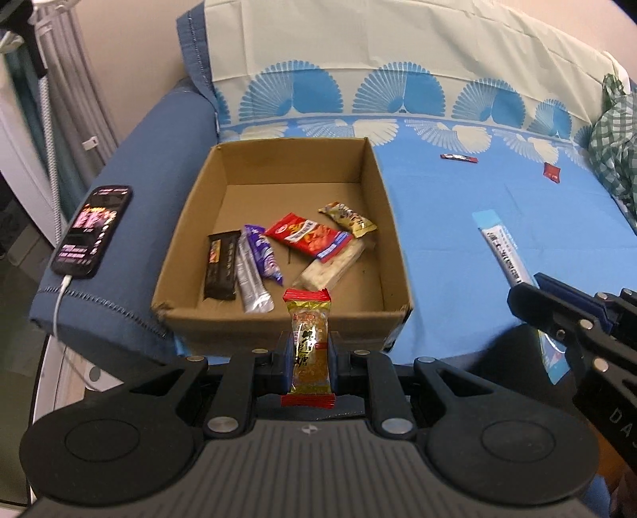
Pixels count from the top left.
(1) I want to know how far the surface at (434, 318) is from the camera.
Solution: 16.2 inches
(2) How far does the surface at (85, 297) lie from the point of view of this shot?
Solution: 10.5 inches
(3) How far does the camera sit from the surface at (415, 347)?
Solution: 15.3 inches
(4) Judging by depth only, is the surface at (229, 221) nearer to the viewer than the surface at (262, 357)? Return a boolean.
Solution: false
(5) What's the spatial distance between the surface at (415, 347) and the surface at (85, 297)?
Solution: 17.0 inches
